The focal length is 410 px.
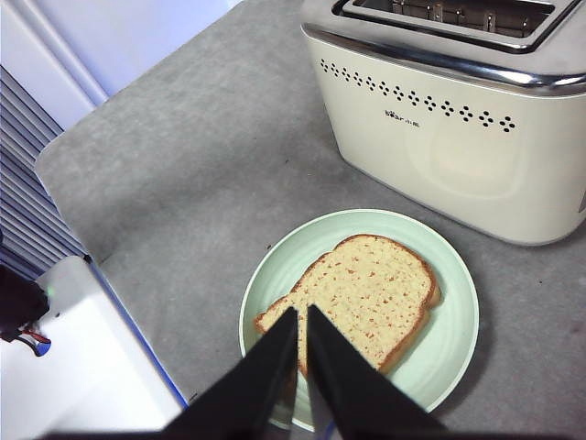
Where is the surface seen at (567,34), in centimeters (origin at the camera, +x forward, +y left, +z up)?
(23.4, -15.1, 10.5)

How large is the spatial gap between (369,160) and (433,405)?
22.6 centimetres

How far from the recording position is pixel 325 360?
0.287 ft

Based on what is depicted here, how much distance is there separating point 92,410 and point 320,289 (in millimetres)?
251

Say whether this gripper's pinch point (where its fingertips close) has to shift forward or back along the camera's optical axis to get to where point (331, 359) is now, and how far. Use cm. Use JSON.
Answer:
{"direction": "back", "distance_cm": 3.5}

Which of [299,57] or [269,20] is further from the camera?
[269,20]

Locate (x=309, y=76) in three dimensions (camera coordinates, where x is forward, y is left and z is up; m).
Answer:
(0.596, -0.013, 0.205)

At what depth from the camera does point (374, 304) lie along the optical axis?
1.141 ft

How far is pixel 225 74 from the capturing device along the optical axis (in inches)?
26.21

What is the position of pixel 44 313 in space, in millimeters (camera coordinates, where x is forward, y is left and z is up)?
(488, 301, -112)

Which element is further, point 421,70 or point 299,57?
point 299,57

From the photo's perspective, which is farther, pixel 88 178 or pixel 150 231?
pixel 88 178

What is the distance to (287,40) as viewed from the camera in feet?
2.210

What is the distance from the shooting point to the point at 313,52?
0.344 meters

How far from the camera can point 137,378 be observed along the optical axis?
40.3 cm

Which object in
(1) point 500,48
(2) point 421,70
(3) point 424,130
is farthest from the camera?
(3) point 424,130

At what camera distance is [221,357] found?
379 mm

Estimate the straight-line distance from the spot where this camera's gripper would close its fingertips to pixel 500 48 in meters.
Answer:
0.210

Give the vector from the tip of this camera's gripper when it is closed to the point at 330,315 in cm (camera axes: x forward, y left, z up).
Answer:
(23.0, -2.5, -5.4)

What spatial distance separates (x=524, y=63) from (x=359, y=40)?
113 mm

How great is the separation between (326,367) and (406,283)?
0.918 ft

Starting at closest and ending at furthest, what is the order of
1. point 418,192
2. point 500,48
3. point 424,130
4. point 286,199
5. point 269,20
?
point 500,48 → point 424,130 → point 418,192 → point 286,199 → point 269,20

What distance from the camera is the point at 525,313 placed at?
326mm

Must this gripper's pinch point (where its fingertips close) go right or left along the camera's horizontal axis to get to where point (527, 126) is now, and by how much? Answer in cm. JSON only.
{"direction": "right", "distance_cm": 13.4}

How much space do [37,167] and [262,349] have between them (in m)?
0.716

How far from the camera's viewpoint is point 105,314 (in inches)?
18.11

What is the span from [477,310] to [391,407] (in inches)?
11.03
